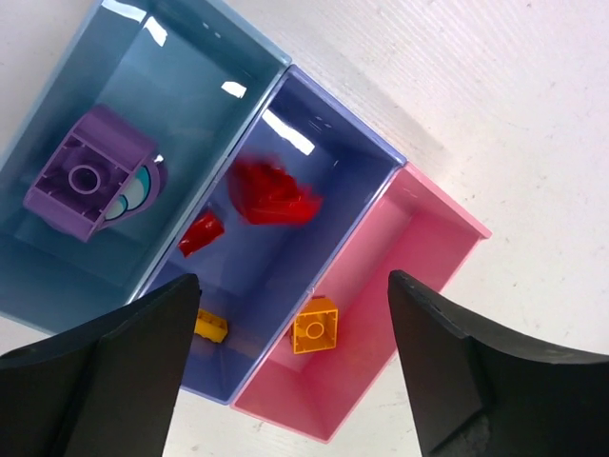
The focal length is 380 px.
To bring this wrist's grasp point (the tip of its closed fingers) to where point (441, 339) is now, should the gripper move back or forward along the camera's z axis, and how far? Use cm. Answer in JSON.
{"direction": "back", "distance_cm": 5.8}

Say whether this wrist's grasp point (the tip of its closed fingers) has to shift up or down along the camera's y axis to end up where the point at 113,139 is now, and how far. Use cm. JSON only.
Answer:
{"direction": "up", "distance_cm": 6.1}

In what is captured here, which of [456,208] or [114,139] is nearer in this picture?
[114,139]

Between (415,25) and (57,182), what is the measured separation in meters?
0.229

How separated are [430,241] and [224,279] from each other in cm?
14.3

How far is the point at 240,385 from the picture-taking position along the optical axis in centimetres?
20.6

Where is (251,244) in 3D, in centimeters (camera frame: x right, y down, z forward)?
(-3.7, 0.9, 25.7)

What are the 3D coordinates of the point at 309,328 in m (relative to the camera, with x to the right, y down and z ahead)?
(0.002, 0.070, 0.269)

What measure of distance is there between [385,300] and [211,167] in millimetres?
152

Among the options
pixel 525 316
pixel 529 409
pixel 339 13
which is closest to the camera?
pixel 529 409

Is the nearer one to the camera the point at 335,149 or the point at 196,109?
the point at 196,109

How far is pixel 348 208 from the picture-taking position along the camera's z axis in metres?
0.210

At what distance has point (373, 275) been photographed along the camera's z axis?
0.287 metres

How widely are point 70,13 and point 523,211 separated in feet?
1.127

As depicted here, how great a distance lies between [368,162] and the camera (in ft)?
0.712

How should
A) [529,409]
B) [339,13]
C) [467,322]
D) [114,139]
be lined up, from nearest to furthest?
1. [529,409]
2. [467,322]
3. [114,139]
4. [339,13]

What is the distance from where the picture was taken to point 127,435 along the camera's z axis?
0.090 m

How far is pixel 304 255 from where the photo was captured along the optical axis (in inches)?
8.90

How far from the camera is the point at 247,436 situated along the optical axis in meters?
0.308

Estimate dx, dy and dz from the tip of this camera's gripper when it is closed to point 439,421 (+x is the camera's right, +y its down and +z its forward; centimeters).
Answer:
(3.9, 2.9, -5.5)

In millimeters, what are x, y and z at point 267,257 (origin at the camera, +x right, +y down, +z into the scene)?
(-27, 18, 262)

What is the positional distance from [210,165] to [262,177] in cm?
4.8

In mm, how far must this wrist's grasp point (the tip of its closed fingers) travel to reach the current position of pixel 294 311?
58

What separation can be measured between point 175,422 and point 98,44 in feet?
0.852

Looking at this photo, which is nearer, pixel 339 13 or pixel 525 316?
pixel 339 13

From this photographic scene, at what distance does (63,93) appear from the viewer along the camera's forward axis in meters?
0.159

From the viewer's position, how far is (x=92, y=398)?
7.6 cm
